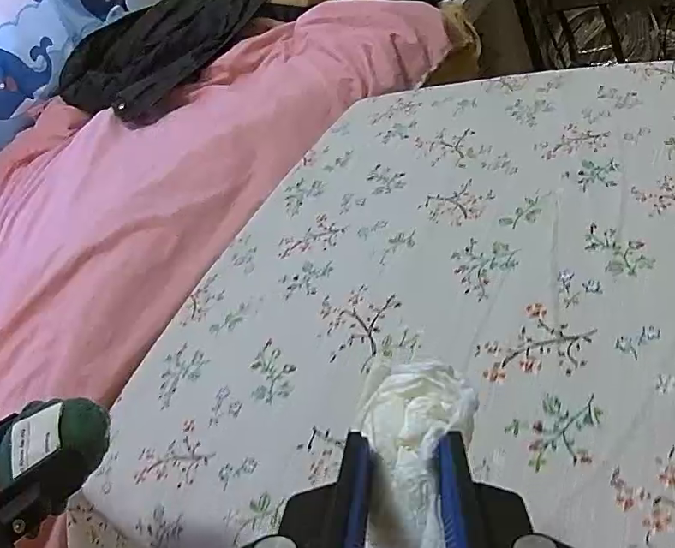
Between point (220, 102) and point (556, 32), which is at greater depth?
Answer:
Point (556, 32)
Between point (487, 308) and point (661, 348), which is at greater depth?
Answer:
Point (487, 308)
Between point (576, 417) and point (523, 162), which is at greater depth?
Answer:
Point (523, 162)
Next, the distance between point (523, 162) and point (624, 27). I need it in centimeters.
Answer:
120.8 cm
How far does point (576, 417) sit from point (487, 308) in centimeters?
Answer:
8.6 cm
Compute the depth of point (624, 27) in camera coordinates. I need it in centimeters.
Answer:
118.7 cm
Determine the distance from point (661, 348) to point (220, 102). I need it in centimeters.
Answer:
60.8 cm
